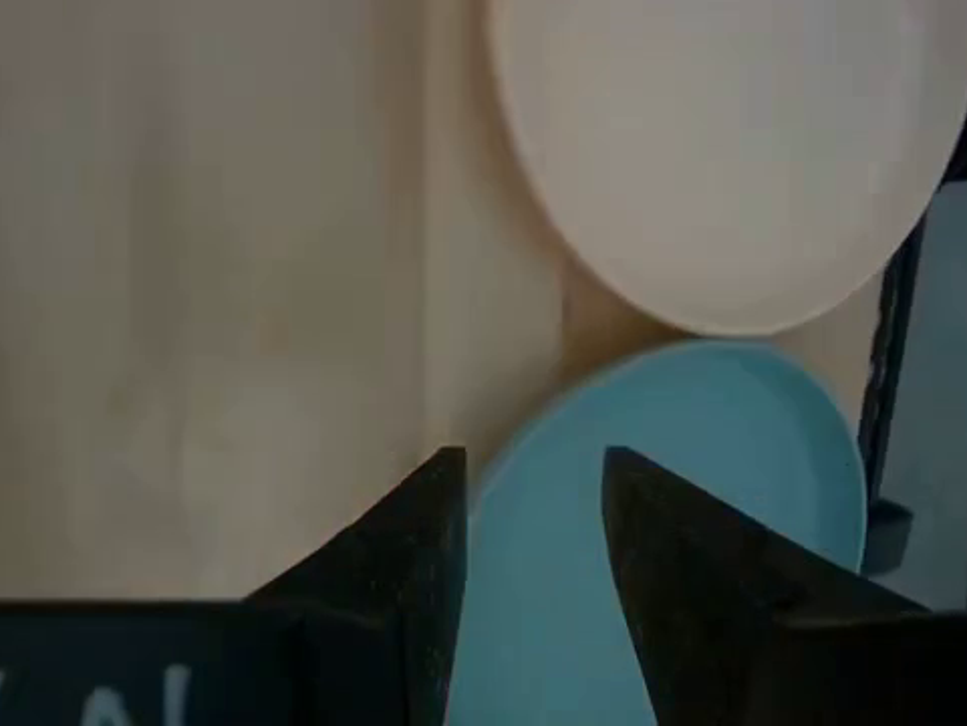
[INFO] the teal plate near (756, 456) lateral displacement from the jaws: 4 inches right
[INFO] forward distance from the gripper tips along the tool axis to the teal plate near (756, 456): 5 inches
